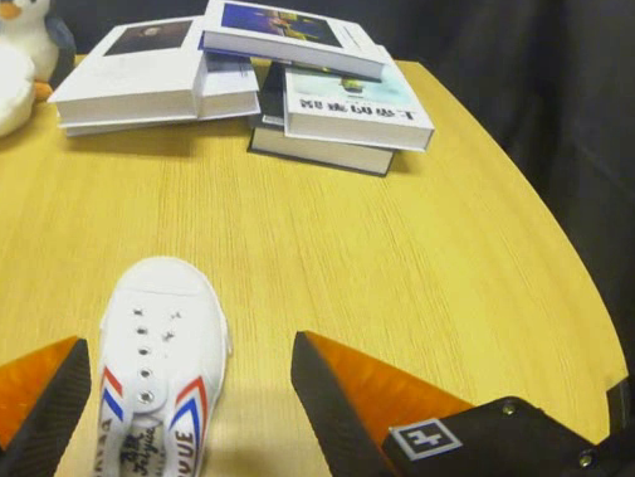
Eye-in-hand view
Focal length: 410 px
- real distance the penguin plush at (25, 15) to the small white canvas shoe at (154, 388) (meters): 0.544
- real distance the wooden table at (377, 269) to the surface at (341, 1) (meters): 0.625
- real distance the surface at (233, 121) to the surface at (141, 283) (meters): 0.312
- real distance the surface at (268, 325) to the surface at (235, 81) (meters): 0.318
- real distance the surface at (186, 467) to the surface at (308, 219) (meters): 0.280
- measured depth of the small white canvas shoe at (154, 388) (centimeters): 21.6
